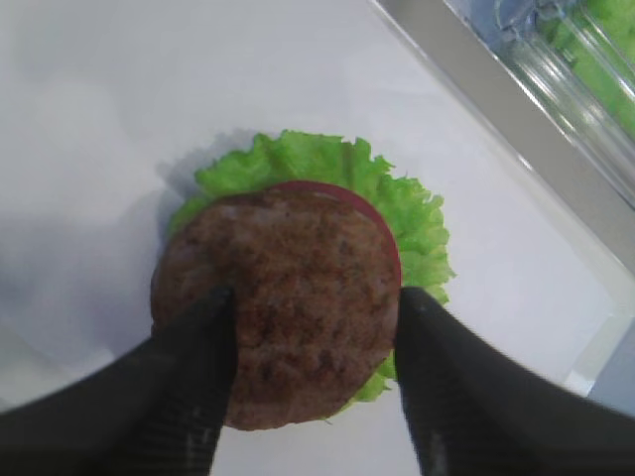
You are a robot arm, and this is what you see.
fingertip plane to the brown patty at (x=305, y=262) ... 3.4 cm
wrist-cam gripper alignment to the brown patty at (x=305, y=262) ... 0.4 cm left, 0.0 cm up
